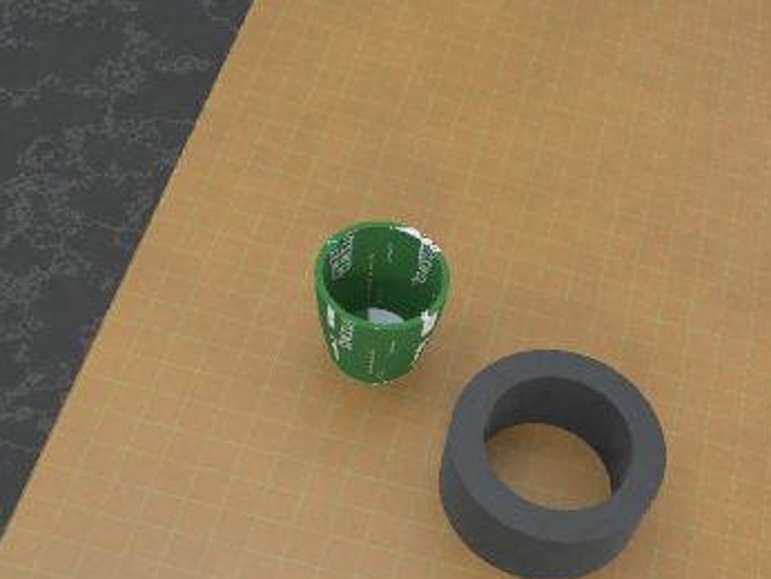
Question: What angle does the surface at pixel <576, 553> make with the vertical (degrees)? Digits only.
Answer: 0

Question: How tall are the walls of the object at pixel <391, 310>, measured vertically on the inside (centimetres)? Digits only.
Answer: 6.2

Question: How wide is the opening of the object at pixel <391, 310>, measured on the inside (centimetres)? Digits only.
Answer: 6.1

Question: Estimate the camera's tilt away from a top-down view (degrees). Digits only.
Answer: 37

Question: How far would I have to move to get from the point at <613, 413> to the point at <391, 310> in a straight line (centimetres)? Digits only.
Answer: 14.4

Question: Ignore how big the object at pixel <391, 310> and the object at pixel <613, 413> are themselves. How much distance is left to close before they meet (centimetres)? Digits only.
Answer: 3.4

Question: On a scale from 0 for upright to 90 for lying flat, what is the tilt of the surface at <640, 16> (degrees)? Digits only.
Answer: 90

